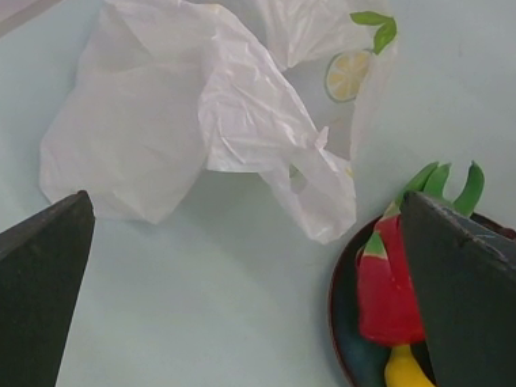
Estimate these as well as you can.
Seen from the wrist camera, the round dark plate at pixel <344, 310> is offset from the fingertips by 3.3 inches right.
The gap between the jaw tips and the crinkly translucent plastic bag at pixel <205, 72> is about 6.9 inches.
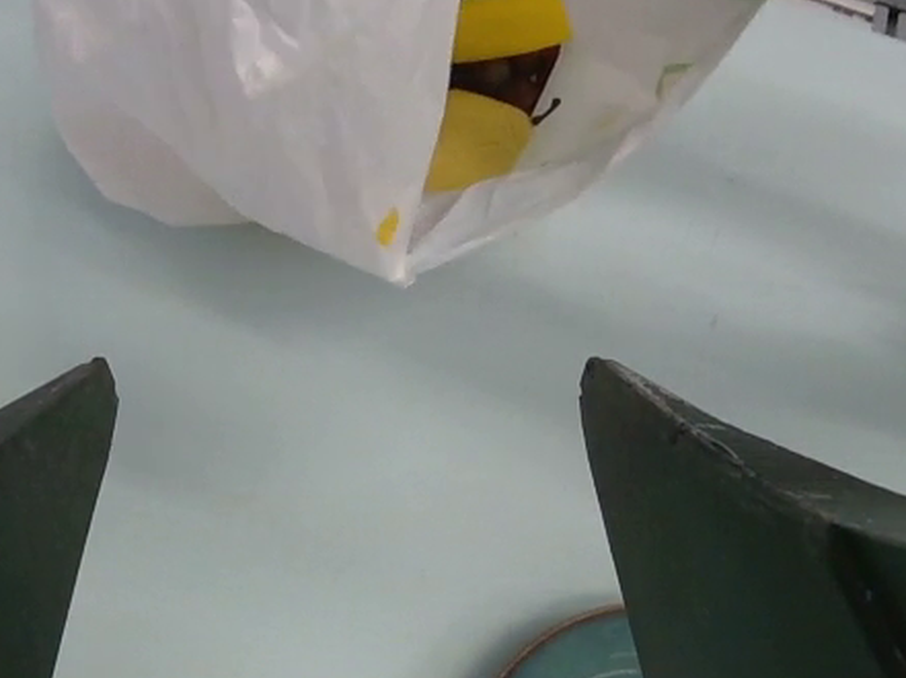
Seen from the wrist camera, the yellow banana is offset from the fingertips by 3.9 inches right.
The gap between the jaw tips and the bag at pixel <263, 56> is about 4.1 inches.
